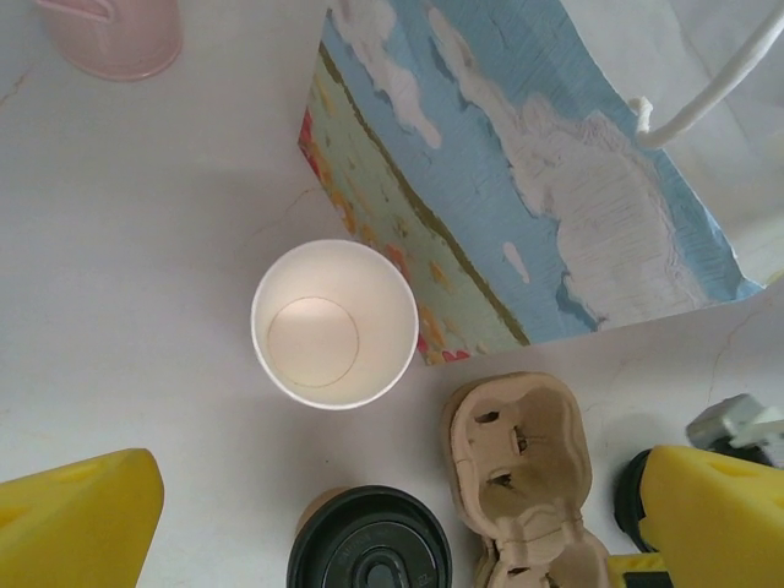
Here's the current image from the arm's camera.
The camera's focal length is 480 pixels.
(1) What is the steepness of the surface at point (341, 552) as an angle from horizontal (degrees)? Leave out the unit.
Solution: 4
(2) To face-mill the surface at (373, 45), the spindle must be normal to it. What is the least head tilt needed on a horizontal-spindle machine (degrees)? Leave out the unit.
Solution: 1
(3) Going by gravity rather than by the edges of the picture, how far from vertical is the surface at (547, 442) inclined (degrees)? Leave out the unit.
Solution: 20
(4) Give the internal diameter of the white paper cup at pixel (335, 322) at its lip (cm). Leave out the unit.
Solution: 8.1
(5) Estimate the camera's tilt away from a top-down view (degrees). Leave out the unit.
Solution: 22
